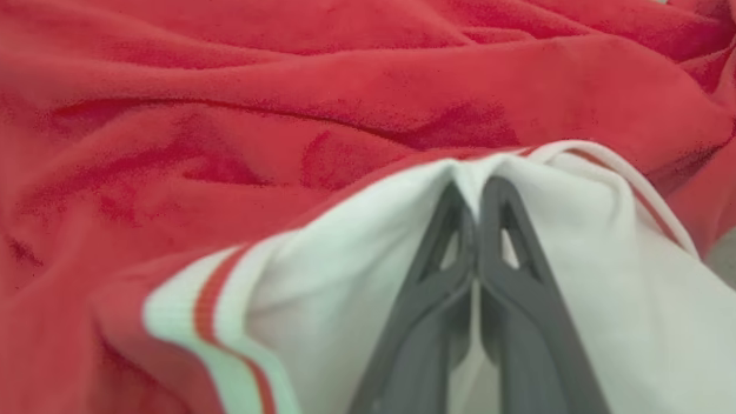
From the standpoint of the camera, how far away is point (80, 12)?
18.2 centimetres

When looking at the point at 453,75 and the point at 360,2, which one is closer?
the point at 453,75

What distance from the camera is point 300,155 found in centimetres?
15.8

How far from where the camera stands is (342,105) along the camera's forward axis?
0.158m

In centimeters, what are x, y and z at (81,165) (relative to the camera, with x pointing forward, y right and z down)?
(15.9, -7.2, -1.1)

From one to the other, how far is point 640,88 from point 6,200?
177mm

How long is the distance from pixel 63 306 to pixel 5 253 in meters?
0.032

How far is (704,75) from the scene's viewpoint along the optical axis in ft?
0.599

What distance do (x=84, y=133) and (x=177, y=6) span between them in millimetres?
54

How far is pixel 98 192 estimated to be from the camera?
0.160m

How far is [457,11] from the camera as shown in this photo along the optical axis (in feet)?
0.711

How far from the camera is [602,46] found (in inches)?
6.38

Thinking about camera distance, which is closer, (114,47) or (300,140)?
(300,140)

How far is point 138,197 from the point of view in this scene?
158 millimetres

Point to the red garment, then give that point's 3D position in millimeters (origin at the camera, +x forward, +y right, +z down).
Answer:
[244, 74], at (160, -32, -36)

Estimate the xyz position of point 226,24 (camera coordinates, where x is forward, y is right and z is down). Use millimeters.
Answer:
(192, -45, -60)
